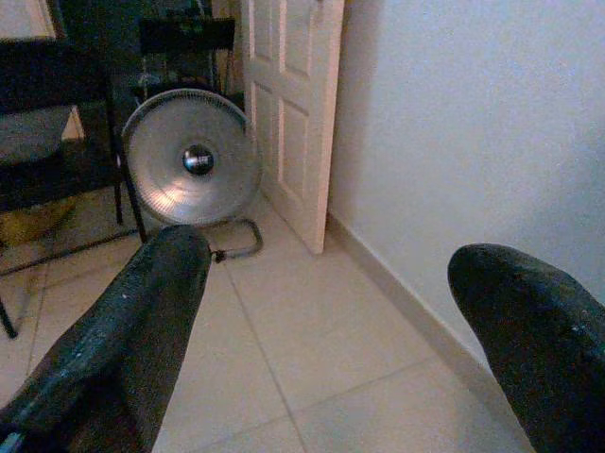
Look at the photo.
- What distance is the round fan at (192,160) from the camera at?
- 1.104 metres
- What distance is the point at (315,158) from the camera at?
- 1.139 metres
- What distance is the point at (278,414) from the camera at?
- 0.826 metres
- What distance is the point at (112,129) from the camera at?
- 0.996 metres
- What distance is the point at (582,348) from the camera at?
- 0.062 metres
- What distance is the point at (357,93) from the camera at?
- 1.062 metres
